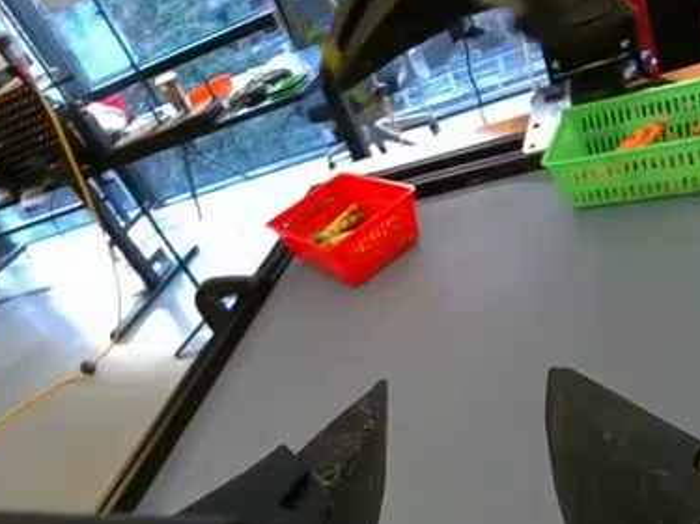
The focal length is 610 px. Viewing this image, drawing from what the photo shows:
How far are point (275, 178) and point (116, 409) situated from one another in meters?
1.792

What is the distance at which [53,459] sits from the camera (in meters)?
2.219

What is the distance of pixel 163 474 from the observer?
47.8 centimetres

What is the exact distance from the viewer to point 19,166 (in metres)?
2.332

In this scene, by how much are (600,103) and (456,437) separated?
14.61 inches

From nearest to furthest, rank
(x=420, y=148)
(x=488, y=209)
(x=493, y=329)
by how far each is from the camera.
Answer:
(x=493, y=329) → (x=488, y=209) → (x=420, y=148)

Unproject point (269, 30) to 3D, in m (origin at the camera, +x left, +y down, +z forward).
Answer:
(0.426, -1.253, 3.386)

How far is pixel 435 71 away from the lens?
311.5 cm

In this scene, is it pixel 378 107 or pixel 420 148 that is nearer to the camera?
pixel 420 148

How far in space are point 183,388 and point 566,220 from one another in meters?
0.376

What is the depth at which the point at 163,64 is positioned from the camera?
3557 millimetres

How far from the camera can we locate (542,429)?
354mm

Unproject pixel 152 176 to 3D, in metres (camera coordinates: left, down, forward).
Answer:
(1.213, -0.526, 3.873)

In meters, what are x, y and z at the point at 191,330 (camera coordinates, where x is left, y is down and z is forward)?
(0.666, 0.295, 2.608)

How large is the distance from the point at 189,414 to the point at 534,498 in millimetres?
317

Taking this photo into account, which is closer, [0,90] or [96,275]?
[0,90]

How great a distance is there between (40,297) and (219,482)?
3815mm

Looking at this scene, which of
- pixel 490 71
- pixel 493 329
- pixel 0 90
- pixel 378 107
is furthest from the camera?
pixel 490 71

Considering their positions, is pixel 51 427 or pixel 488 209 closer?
pixel 488 209

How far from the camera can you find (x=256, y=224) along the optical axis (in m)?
3.298

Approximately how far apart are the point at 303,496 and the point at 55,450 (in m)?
2.539

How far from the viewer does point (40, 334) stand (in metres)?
3.313

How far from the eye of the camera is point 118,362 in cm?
264.5
